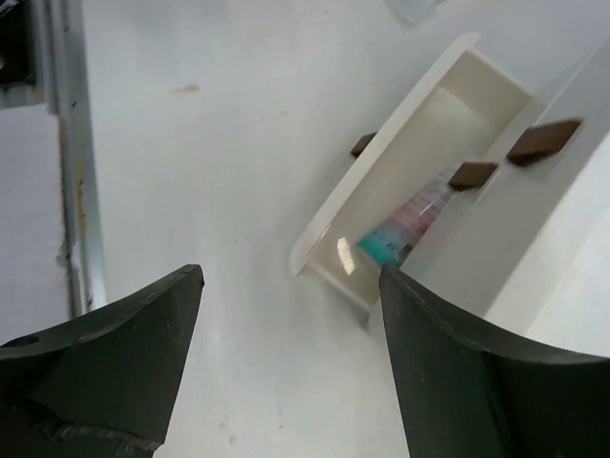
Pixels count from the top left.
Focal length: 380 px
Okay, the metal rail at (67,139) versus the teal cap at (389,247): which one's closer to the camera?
teal cap
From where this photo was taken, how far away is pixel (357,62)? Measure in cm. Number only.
41.0
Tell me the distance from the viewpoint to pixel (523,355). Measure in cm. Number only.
6.6
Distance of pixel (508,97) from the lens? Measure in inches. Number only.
13.9
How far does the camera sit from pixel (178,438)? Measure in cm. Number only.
36.3
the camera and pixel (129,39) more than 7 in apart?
yes
